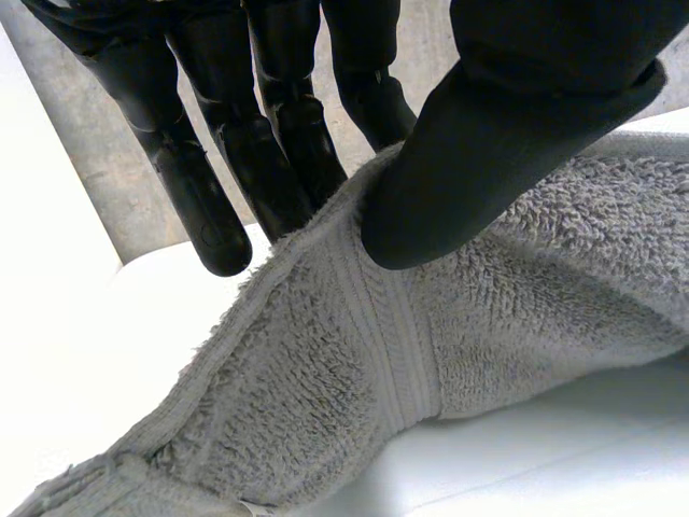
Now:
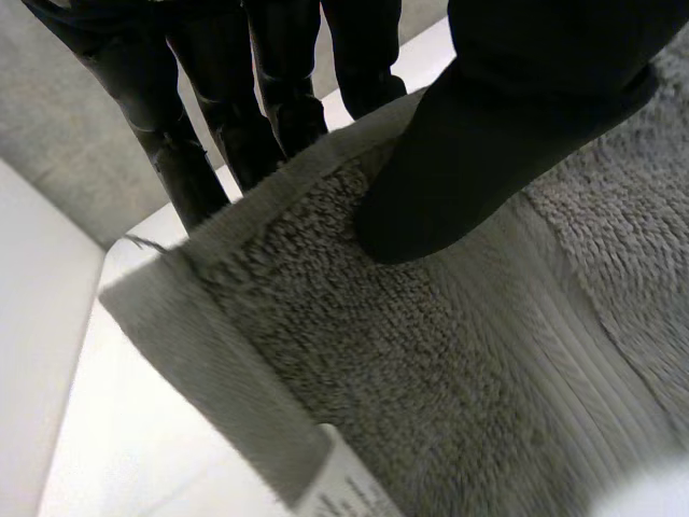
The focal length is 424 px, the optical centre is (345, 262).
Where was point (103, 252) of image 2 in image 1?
[121, 264]
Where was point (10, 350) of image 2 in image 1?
out of view
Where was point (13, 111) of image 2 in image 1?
[95, 111]
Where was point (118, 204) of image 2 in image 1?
[154, 223]
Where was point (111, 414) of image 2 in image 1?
[49, 455]
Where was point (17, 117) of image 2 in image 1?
[96, 118]
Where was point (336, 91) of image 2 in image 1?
hidden
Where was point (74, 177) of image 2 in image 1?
[124, 185]
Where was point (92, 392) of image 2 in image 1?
[42, 418]
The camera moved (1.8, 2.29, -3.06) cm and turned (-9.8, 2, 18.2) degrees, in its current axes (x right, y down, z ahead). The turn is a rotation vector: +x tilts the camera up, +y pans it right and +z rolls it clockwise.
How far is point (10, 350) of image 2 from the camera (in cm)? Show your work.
Same point in image 1: out of view, so can't triangulate
Depth ≈ 40.1 cm
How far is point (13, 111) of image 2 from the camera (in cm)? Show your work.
Same point in image 1: (95, 111)
Lens distortion: small
With the camera's turn undone = (95, 111) rotated by (9.8, -2, -18.2) degrees = (8, 119)
Disparity in y = 119 - 111 = 8 px, too small to triangulate
Depth ≈ 57.5 cm
